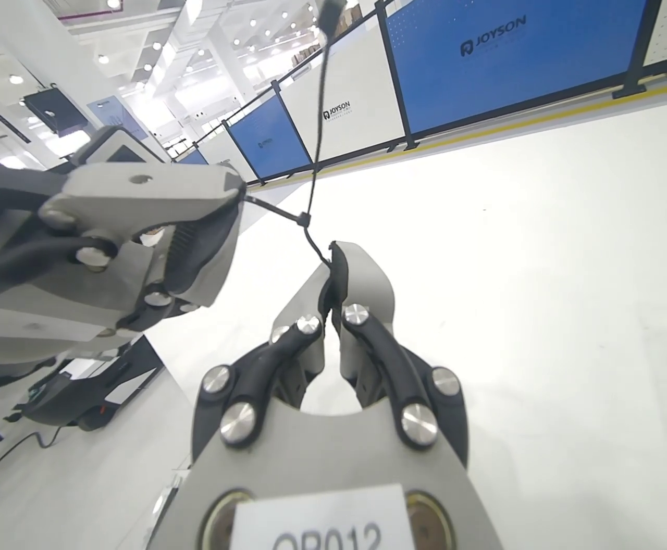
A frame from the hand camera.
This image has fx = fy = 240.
Q: How far does point (503,211) lie from the point of view of this shot?
(a) 0.14m (b) 0.59m (c) 0.29m (d) 1.22m
A: (c)
Q: What's the distance from my viewpoint to point (456,183)?
(a) 0.53m (b) 0.37m (c) 0.26m (d) 0.18m
A: (b)
Q: Where along the depth axis is point (87,465), counting from the camera?
(a) 1.12m (b) 2.25m (c) 0.56m
A: (a)
Q: Let me know the depth of point (605,504).
(a) 0.20m (b) 0.11m
A: (b)
